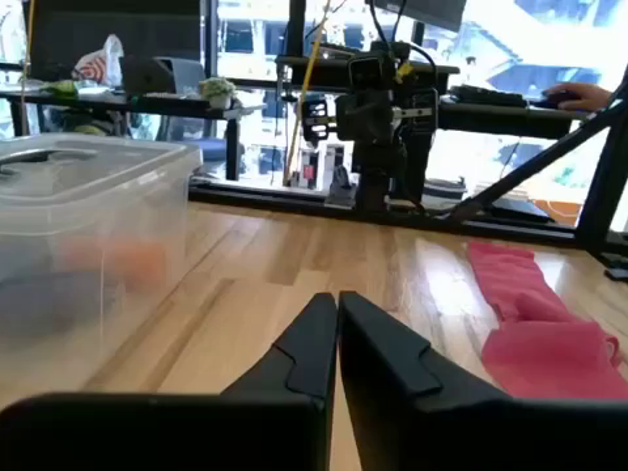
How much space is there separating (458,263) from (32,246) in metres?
0.534

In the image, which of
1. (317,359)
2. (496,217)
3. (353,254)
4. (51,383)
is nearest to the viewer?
(317,359)

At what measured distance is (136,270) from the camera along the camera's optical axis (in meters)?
0.394

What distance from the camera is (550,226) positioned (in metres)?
0.774

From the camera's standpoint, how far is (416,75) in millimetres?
678

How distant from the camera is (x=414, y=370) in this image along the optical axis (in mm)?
65

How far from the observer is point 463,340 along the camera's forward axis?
1.456 ft

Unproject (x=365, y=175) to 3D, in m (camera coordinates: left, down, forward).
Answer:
(-0.088, -0.103, 0.748)

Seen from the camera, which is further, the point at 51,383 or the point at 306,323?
the point at 51,383

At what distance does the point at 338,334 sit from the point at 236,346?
0.320m

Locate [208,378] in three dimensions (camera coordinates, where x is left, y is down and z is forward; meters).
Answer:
(0.088, 0.119, 0.345)

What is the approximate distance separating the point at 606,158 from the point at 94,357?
2.477 feet

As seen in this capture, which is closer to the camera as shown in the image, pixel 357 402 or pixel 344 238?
pixel 357 402

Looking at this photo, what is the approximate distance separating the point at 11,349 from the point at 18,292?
55 mm

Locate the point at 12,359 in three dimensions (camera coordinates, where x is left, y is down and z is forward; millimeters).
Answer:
(245, 101, 324)

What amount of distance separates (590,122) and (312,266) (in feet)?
1.631

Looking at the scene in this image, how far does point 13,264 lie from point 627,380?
542 mm

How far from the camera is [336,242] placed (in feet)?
2.140

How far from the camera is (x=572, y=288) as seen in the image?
1.938 ft

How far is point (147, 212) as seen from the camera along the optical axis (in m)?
0.396

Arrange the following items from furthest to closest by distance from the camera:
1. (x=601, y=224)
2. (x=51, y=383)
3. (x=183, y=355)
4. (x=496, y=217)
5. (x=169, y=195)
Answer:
1. (x=496, y=217)
2. (x=601, y=224)
3. (x=169, y=195)
4. (x=183, y=355)
5. (x=51, y=383)

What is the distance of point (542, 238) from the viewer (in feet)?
2.429

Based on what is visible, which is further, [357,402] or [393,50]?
[393,50]
